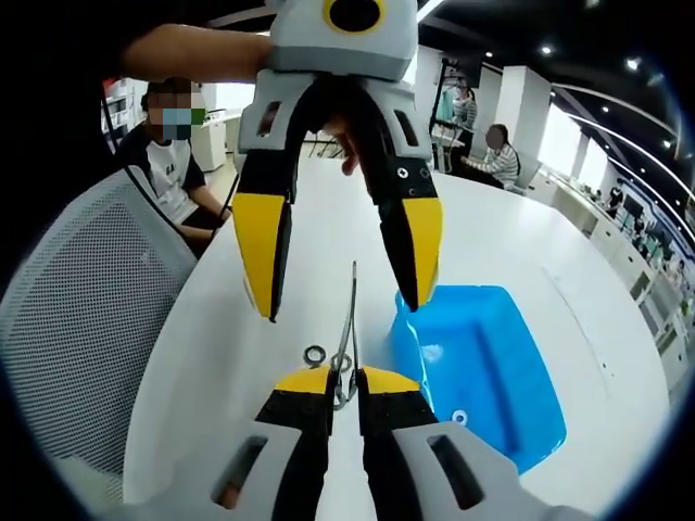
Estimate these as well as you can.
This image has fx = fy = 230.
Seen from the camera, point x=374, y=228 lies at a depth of 346 millimeters.
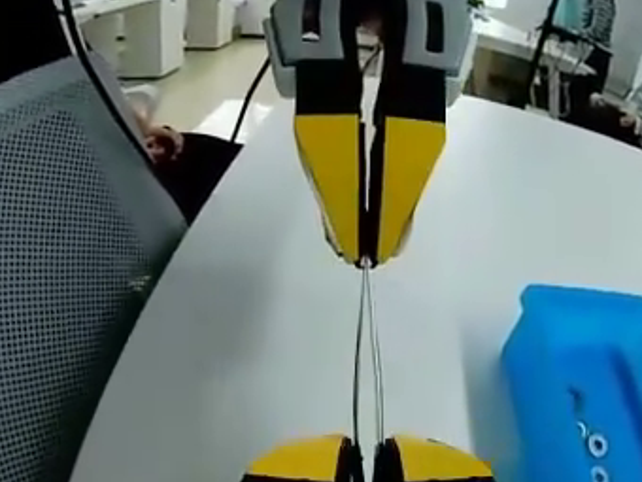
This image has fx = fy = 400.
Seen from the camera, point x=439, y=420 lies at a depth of 193 millimeters.
